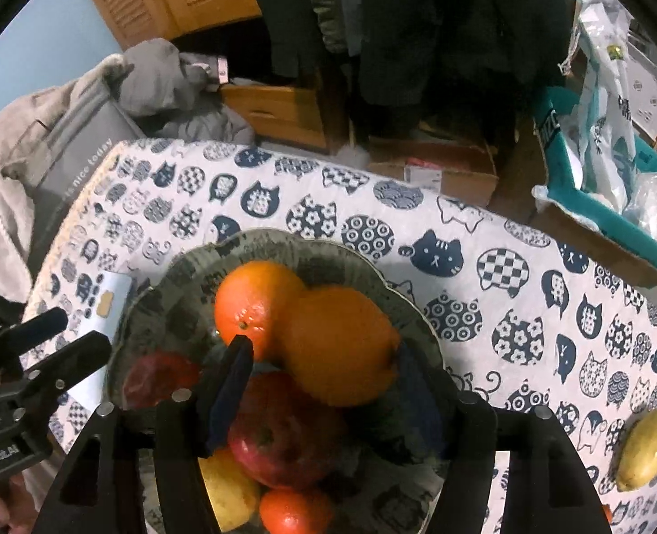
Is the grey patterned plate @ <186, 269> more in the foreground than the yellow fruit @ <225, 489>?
no
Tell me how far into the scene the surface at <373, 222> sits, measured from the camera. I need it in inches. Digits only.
8.2
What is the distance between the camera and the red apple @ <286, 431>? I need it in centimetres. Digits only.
11.6
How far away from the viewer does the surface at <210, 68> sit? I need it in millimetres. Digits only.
553
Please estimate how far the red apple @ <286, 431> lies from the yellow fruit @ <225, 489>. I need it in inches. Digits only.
2.2
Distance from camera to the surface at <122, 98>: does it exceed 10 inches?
yes
